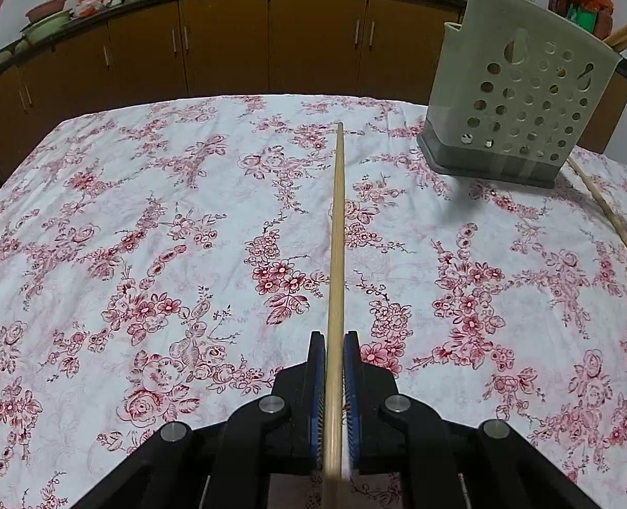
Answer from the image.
From the viewpoint of this photo, the long wooden chopstick located at x=336, y=247 is 15 cm away.
Relative to the camera, point x=372, y=120 sits at a depth of 26 cm.
Between point x=148, y=148 and the pale green perforated utensil holder located at x=516, y=108, the nearer to the camera turns out to be the pale green perforated utensil holder located at x=516, y=108.
From the viewpoint of this photo, point x=238, y=320 is 14 cm away.
The segment joining the pale green perforated utensil holder located at x=516, y=108 and point x=351, y=225 has a length of 14 cm.
